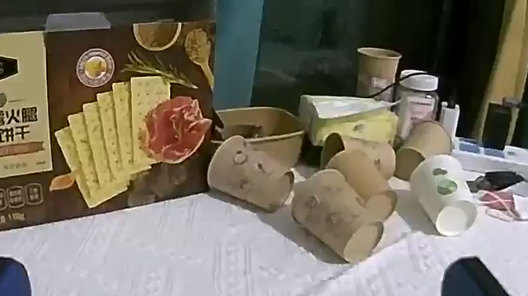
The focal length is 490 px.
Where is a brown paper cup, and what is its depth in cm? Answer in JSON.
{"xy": [330, 210], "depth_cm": 49.4}
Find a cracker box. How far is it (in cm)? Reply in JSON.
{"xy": [64, 102], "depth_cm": 49.3}
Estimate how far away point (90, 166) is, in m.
0.531
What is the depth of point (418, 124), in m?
0.718
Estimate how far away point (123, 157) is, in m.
0.550
